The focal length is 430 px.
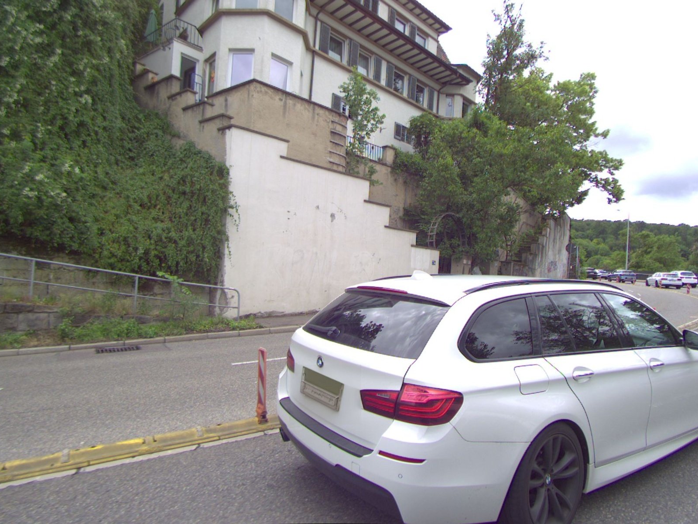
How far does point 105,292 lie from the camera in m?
10.5

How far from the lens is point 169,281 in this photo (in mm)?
11375

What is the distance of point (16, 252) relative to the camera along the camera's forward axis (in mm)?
9603

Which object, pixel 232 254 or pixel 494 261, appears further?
pixel 494 261

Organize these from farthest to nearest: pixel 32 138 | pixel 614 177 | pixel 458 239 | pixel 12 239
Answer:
pixel 614 177
pixel 458 239
pixel 32 138
pixel 12 239

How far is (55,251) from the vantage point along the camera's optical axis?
9.99 meters

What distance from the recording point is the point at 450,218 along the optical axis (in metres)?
19.8

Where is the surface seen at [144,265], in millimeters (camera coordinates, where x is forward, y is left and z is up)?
(10948, 5308, -97)

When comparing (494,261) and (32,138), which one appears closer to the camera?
(32,138)

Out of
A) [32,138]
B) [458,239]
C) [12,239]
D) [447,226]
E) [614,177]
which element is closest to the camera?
[12,239]

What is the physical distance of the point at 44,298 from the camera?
352 inches

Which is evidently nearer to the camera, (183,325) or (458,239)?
(183,325)

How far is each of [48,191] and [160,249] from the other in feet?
9.06

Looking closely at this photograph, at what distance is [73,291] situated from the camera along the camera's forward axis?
1018 cm

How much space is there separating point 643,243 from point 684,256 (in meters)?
18.5

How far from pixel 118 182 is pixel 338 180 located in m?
6.61

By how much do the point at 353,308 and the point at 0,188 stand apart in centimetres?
1069

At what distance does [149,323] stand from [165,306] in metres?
1.70

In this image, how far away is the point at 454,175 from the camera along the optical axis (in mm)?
17060

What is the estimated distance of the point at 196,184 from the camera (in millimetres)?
11868

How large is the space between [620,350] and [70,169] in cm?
1177

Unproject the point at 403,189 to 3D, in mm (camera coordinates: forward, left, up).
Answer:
(21113, -2650, 3381)

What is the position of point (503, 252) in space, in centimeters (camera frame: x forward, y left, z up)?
(2289, -813, 50)
